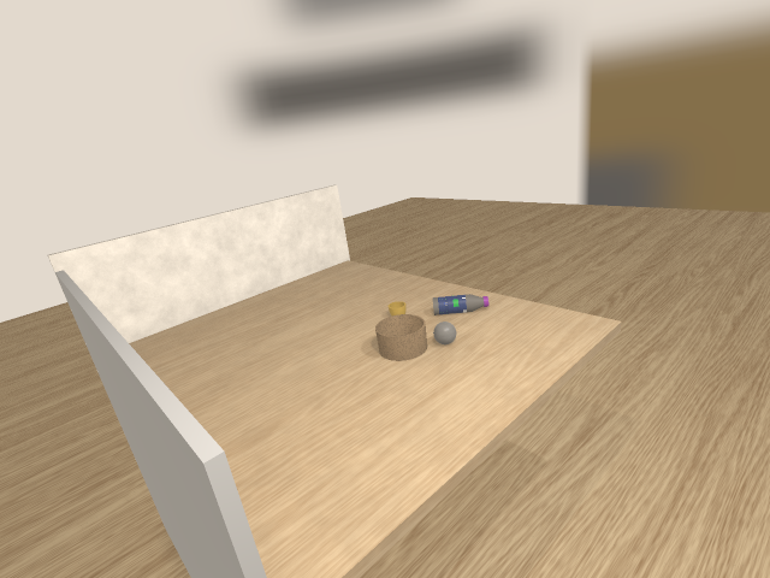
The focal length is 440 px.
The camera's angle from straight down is 69°.
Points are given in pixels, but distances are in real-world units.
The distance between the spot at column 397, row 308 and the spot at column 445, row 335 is 22 cm.
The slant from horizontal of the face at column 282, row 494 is 0°.
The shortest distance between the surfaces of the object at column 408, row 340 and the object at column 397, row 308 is 10 cm.
